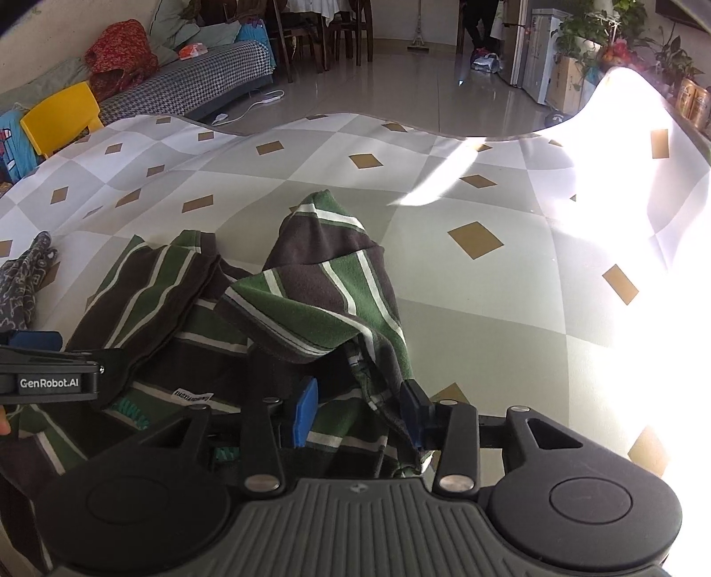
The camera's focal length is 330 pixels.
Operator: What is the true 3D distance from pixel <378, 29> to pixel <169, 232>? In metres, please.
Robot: 4.576 m or so.
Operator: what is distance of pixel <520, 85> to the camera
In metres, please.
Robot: It's roughly 1.978 m from the lens.
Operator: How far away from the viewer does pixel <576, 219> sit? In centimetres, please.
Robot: It's about 35.2 cm away.
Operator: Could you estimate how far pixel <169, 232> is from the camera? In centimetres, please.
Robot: Pixel <169, 232> sits about 34.0 cm away.
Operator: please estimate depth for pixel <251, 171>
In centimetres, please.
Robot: Close to 45.6 cm.
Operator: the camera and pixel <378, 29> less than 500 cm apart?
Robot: Yes
